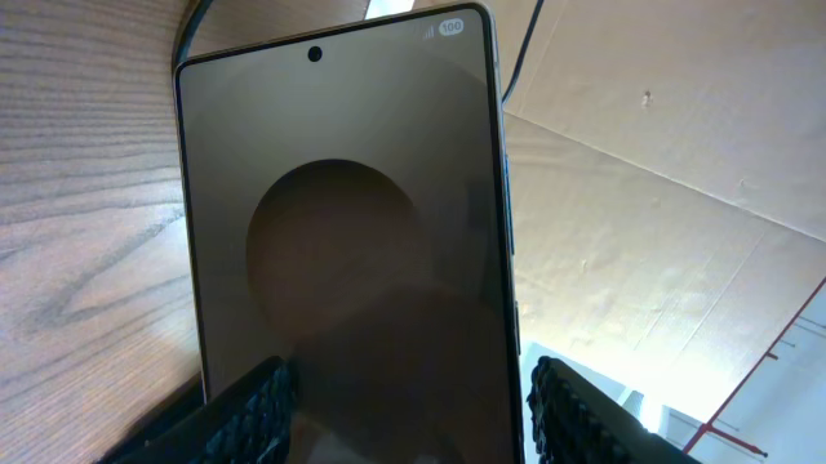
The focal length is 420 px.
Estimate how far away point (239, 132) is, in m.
0.089
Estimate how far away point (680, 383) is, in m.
0.815
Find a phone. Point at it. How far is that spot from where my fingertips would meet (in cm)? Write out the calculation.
Where the fingertips would meet: at (412, 380), depth ≈ 9.5 cm
Phone: at (342, 137), depth ≈ 8.5 cm
Ahead = object depth - fingertip depth = 8.5 - 9.5 = -1.0 cm
Right of the fingertips ≈ -1.4 cm
Down from the fingertips ≈ -5.3 cm
Total distance = √(ahead² + right² + down²) = √((-1.0)² + (-1.4)² + (-5.3)²) = 5.6 cm
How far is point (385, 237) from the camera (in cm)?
8.7
